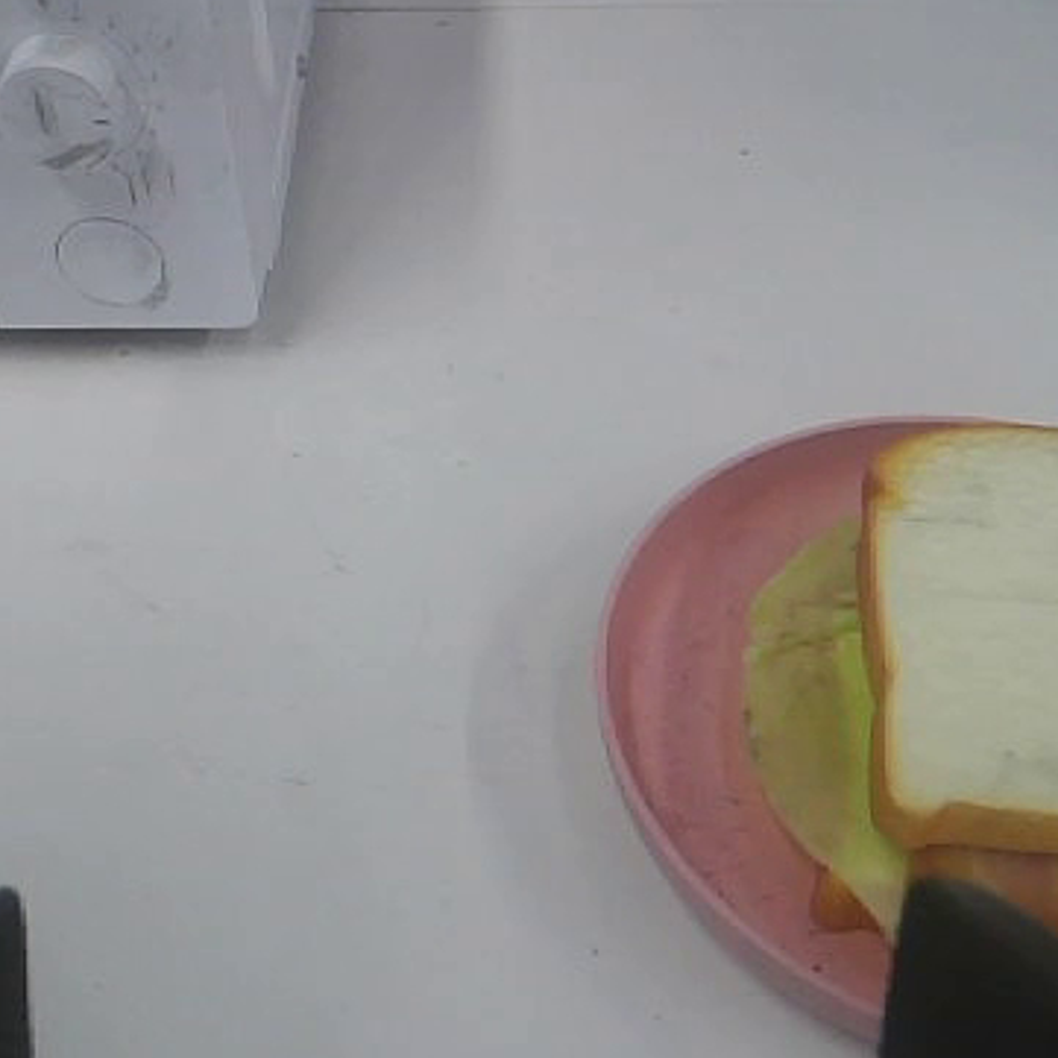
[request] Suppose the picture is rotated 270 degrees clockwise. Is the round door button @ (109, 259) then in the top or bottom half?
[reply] bottom
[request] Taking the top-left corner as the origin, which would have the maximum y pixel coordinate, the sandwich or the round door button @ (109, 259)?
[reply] the sandwich
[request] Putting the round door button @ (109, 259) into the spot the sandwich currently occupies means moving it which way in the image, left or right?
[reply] right
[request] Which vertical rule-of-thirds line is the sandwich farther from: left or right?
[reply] left
